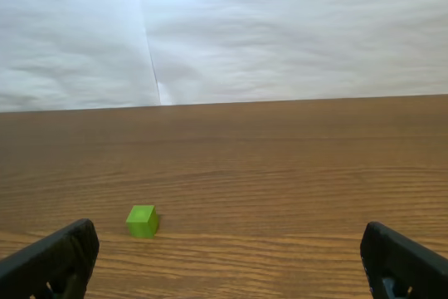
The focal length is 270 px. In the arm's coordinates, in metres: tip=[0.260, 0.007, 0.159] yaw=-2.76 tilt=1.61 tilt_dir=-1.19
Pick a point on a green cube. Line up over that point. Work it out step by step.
Green cube: at (142, 220)
Where the gripper would land: below the image
Error right in the image ≈ -0.121 m
Error up in the image ≈ 0.146 m
Image right, in the arm's axes = (cos(yaw), sin(yaw)) = (cos(-2.76), sin(-2.76)) = (-0.928, -0.372)
Image up, in the arm's axes = (-sin(yaw), cos(yaw)) = (0.372, -0.928)
Move = error right × image right + error up × image up = -0.121 × (-0.928, -0.372) + 0.146 × (0.372, -0.928) = (0.167, -0.090) m
Target = tip + move = (0.260, 0.007) + (0.167, -0.090) = (0.427, -0.083) m
Length of the move = √(0.167² + (-0.090)²) = 0.190 m
Lined up before moving (within 0.02 m)? 0.190 ≥ 0.02, so no
